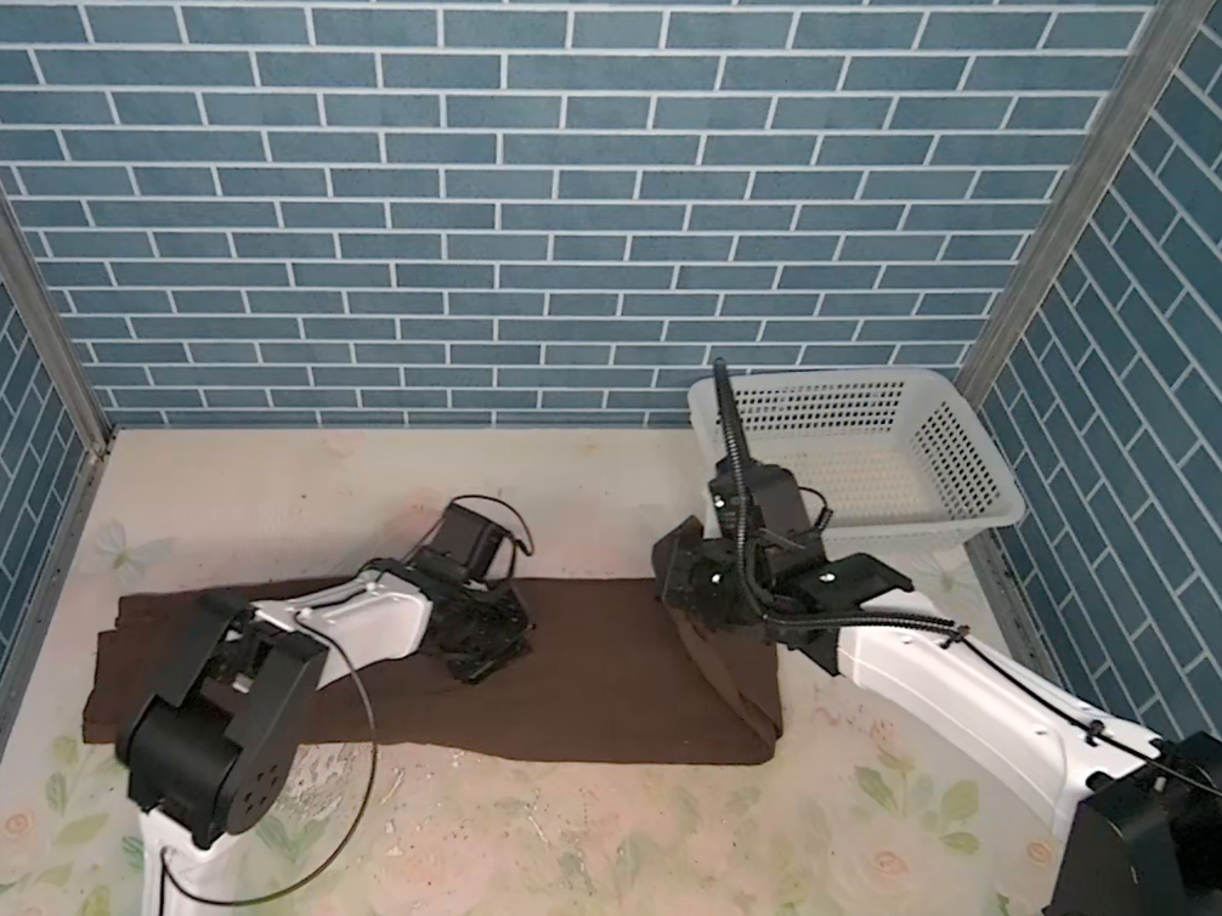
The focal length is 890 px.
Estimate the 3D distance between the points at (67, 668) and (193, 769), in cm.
56.0
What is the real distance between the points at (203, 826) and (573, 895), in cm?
43.5
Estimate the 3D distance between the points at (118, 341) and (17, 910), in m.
0.67
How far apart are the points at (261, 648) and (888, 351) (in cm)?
95.3
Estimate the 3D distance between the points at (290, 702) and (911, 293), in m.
0.95
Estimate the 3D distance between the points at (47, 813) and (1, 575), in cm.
29.9
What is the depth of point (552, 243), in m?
1.04
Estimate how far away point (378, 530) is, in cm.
114.1
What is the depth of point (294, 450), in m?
1.22
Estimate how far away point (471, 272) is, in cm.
107.3
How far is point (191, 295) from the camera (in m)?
1.10
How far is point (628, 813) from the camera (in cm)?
89.9
